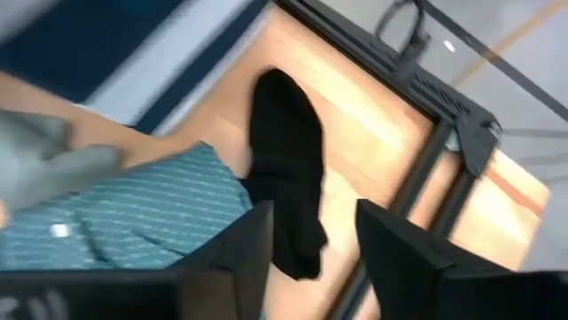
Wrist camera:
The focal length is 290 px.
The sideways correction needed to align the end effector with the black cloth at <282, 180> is 1.4 centimetres left.
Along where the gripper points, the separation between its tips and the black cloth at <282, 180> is 18.3 centimetres.
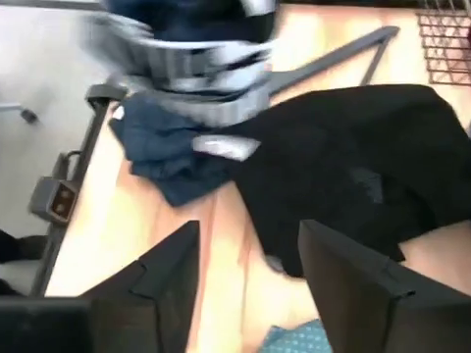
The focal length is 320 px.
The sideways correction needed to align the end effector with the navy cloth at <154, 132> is 9.3 centimetres left.
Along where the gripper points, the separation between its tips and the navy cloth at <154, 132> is 30.6 centimetres.
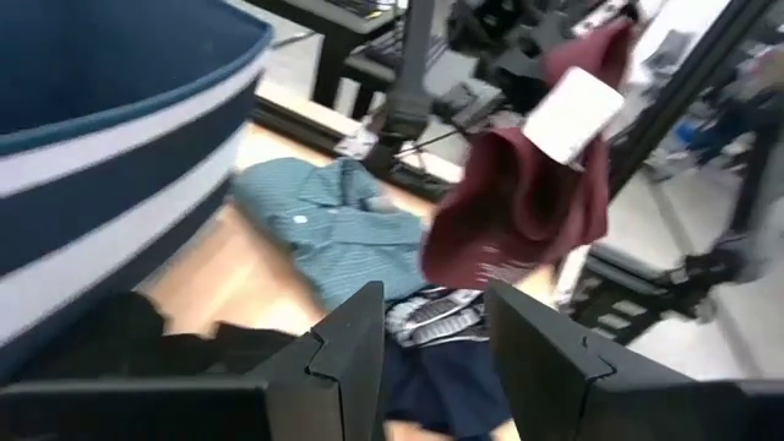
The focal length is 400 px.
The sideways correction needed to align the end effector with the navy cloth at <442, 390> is 4.0 centimetres right.
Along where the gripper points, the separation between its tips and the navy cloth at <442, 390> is 24.0 centimetres.
